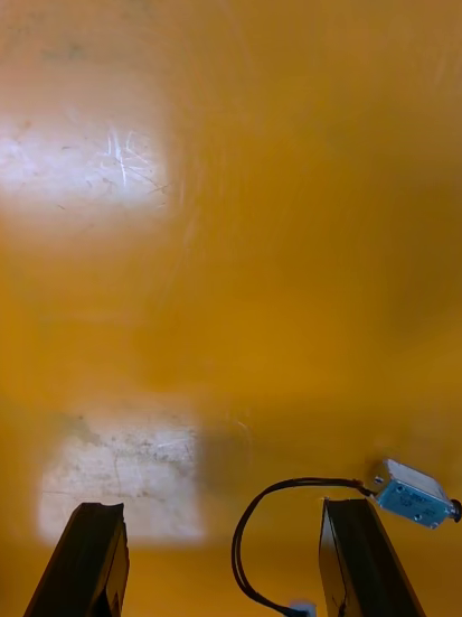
Is point x=58, y=590 more in the foreground than point x=142, y=570? yep
What's the straight distance from point x=142, y=570 over to point x=58, y=590 in m? 0.084
Checking: how far is point x=409, y=552 from my camera right now in m? 0.142
Tell me the distance from the viewpoint to point x=157, y=532. Give it in m. 0.144
Need depth of point x=272, y=245 from the camera. Give it in m. 0.114
Where along the depth axis is point x=116, y=390, counting from the camera in m? 0.128
Could you check if point x=310, y=254 is closer to the camera than 0.2m? yep
